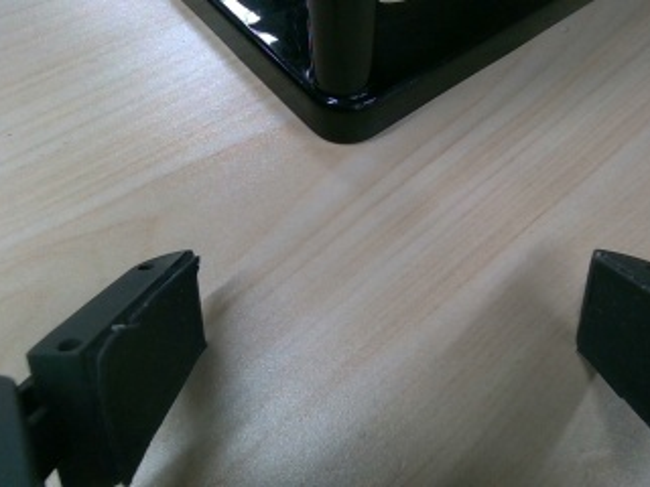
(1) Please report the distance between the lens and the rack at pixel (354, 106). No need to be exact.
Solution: 12 centimetres
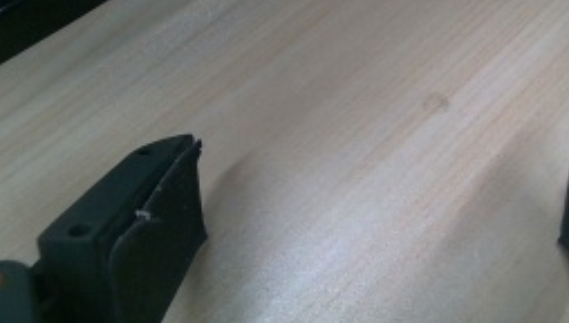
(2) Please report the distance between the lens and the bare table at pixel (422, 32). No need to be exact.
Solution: 12 centimetres
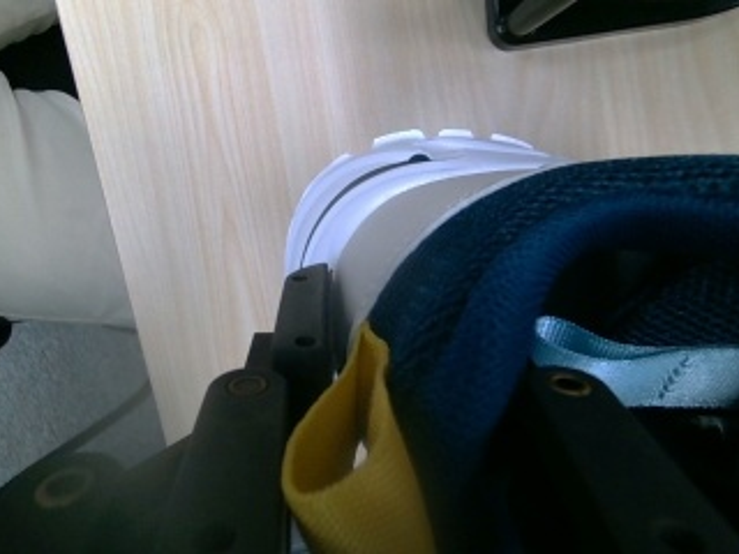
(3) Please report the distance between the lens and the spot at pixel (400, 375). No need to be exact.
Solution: 7 centimetres
